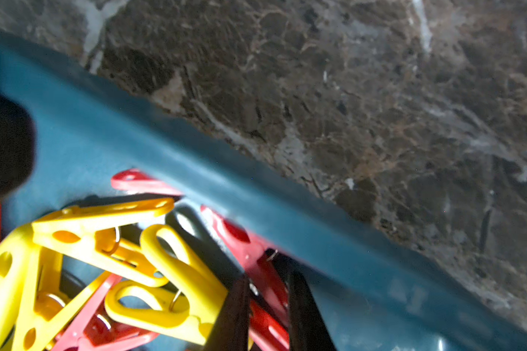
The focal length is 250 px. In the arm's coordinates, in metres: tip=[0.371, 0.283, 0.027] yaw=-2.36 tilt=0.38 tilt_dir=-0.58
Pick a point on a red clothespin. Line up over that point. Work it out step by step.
Red clothespin: at (265, 282)
Going straight down, the gripper lands at: (266, 283)
Offset right in the image ≈ 0.000 m
Offset up in the image ≈ 0.001 m
Image right, in the arm's axes = (cos(yaw), sin(yaw)) = (cos(-2.36), sin(-2.36)) = (-0.710, -0.704)
Image up, in the arm's axes = (-sin(yaw), cos(yaw)) = (0.704, -0.710)
Move = offset right × image right + offset up × image up = 0.000 × (-0.710, -0.704) + 0.001 × (0.704, -0.710) = (0.001, -0.001) m
Goal = tip + move = (0.371, 0.283) + (0.001, -0.001) = (0.372, 0.282) m
Distance to move = √(0.001² + (-0.001)²) = 0.001 m
Lined up before the move (within 0.02 m)? 0.001 < 0.02, so yes
